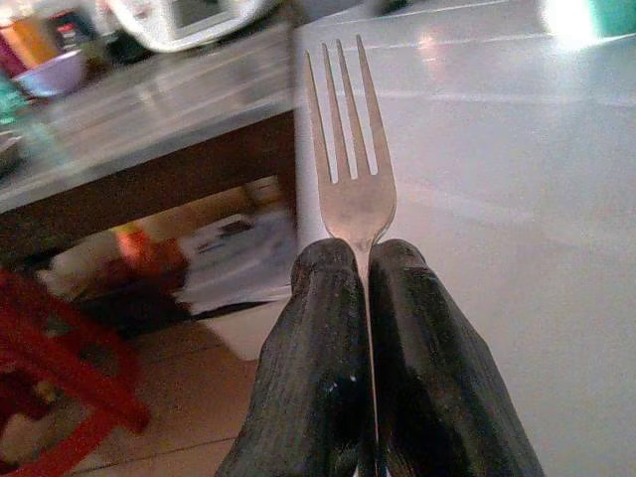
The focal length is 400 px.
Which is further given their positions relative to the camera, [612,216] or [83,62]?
[83,62]

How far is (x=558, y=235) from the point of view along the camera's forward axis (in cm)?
13.6

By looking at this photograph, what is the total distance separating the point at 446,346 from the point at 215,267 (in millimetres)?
916

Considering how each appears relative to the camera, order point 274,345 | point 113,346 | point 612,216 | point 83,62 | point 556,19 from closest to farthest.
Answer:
1. point 274,345
2. point 612,216
3. point 556,19
4. point 83,62
5. point 113,346

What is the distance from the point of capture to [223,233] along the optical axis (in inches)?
38.86

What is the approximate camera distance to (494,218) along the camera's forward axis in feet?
0.498

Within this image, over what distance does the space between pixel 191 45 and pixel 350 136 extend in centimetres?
65.4

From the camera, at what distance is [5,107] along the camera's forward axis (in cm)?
77.3

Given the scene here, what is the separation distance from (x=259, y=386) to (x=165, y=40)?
30.08 inches

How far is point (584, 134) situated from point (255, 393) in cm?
17.8

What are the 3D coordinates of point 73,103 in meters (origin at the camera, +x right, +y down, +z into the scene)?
(-0.458, -0.240, 0.741)

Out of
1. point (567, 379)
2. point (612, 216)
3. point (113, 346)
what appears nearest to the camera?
point (567, 379)

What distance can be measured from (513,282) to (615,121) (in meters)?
0.100

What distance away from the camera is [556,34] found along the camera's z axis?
0.829 feet

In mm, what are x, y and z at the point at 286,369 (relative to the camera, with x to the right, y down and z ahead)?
(-5, 20, 60)

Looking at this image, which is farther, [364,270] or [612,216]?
[612,216]

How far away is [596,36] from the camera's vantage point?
232 millimetres

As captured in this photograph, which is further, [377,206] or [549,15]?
[549,15]

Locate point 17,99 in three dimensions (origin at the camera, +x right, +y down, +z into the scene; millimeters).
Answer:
(-600, -265, 792)

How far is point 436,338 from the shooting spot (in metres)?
0.063

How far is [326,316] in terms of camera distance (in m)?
0.067

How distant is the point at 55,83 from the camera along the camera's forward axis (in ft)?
2.676

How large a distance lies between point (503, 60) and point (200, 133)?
0.267m
